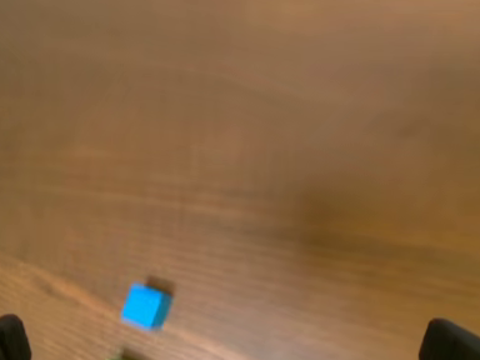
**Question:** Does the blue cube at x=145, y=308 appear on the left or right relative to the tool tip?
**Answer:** Confirmed: left.

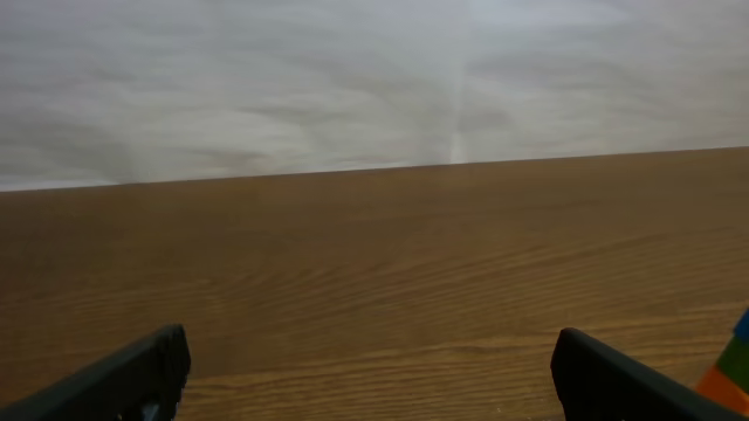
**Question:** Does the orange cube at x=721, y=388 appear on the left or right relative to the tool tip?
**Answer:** Confirmed: right.

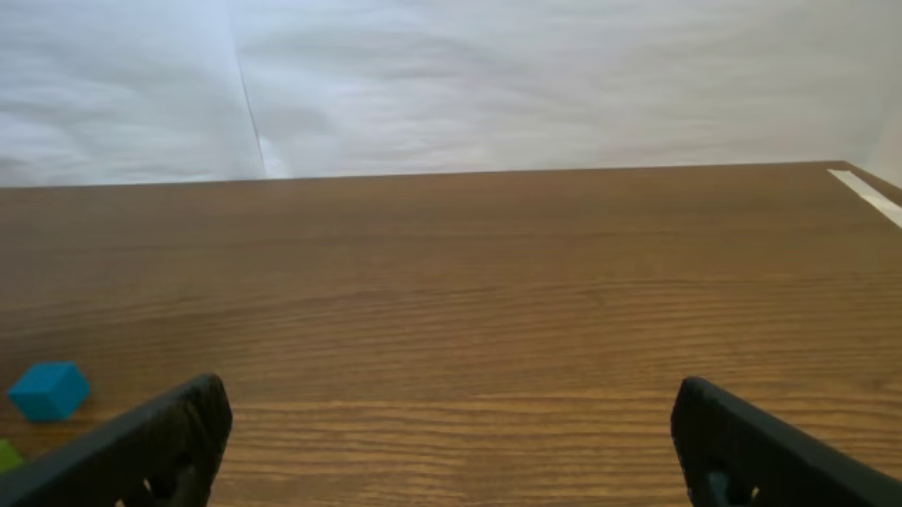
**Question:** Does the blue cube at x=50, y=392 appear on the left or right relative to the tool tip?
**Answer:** Confirmed: left.

